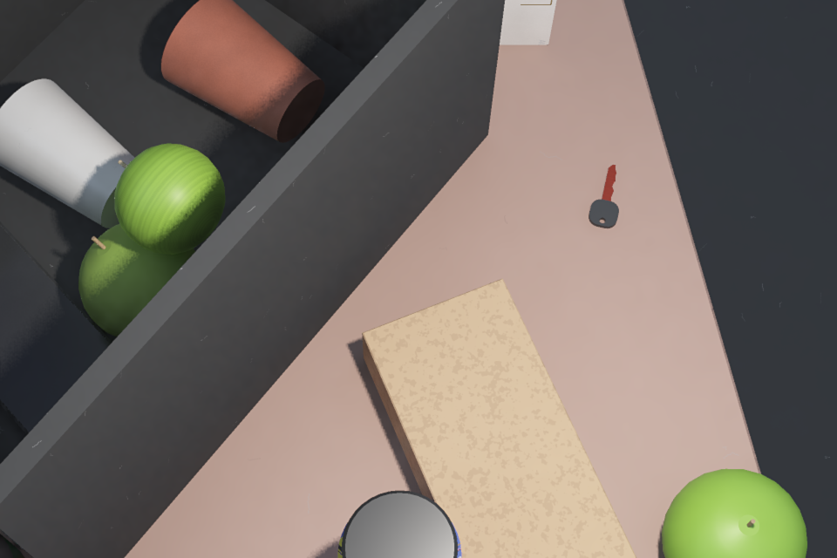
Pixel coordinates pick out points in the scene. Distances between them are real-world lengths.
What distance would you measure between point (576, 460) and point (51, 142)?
380 millimetres

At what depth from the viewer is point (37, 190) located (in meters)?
0.941

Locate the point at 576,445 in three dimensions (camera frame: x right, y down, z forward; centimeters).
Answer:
(9.3, 9.8, 83.4)

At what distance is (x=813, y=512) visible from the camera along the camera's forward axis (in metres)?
1.612

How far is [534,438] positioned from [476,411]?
0.037 meters

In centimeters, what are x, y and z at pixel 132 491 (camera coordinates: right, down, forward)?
(-15.9, 11.8, 78.9)

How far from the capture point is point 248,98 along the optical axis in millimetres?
910

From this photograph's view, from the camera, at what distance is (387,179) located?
0.835 meters

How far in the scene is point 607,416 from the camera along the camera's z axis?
890mm

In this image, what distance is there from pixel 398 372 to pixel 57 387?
8.46 inches

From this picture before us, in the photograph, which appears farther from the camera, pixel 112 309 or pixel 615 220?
pixel 615 220

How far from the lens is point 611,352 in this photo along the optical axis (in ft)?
2.974

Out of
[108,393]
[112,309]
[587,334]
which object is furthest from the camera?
[587,334]

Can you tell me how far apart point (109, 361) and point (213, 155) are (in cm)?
31.1

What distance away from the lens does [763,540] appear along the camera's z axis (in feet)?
2.578

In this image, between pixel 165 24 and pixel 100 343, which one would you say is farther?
pixel 165 24

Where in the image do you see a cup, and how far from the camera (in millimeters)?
[61,150], 887 millimeters

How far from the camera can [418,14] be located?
744 millimetres
